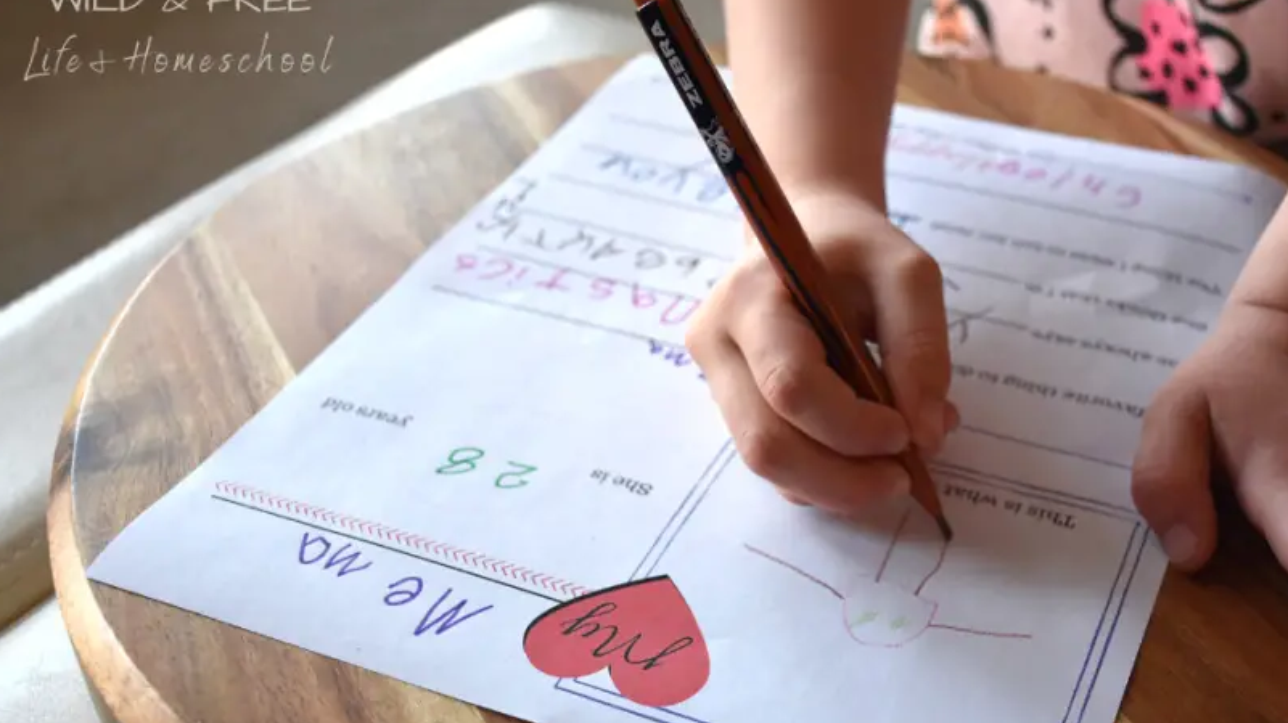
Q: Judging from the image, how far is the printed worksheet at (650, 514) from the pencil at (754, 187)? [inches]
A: 3.0 inches.
